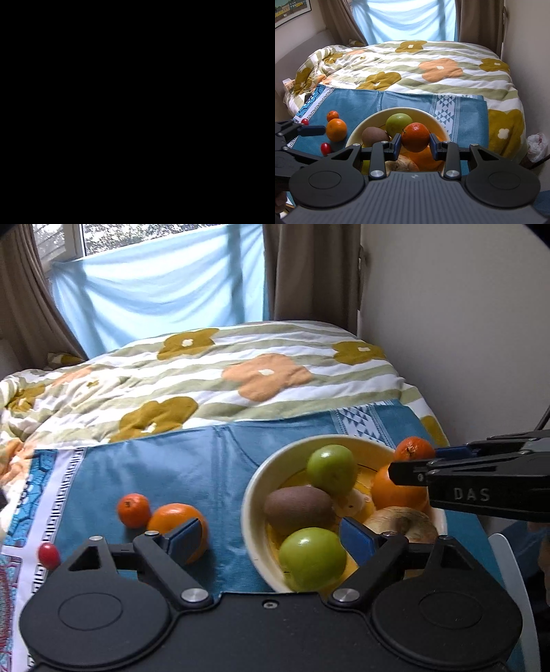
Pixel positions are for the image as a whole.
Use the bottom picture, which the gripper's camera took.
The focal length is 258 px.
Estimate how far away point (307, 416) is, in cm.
36.4
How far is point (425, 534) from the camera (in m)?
0.165
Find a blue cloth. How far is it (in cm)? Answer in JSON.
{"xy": [165, 472], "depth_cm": 30.1}
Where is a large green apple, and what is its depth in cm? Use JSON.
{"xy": [312, 560], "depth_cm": 17.6}
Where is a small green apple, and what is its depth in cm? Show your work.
Pixel: (332, 468)
Edges: (311, 455), (355, 482)
Size in pixels = √((355 - 311)² + (482 - 455)²) = 52 px
Actual size ≈ 5.1 cm
Depth = focal length × actual size / size in pixels = 258 × 5.1 / 52 = 25.3 cm
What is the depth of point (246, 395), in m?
0.730
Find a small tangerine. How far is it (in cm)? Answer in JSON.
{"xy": [134, 509], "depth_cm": 23.6}
